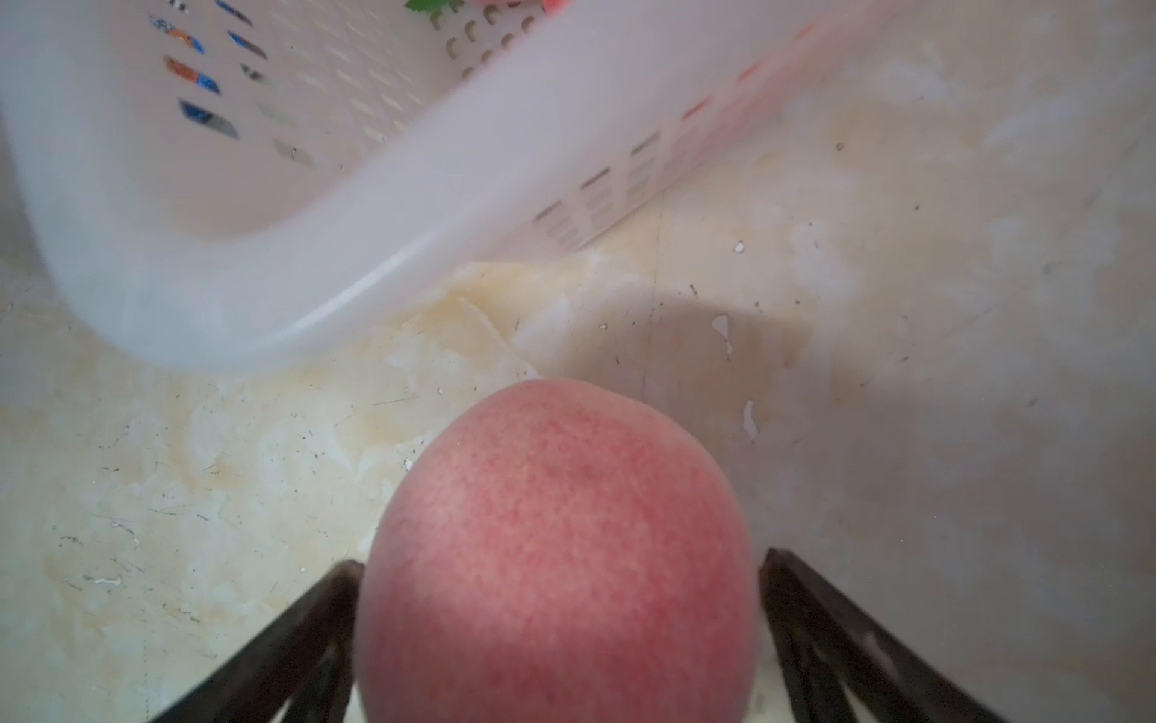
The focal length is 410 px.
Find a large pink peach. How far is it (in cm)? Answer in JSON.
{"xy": [560, 596], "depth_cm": 5.8}
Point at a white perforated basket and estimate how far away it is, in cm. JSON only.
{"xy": [190, 99], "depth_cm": 6.5}
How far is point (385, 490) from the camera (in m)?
0.155
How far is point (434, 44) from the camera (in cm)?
16.4
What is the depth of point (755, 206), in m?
0.131
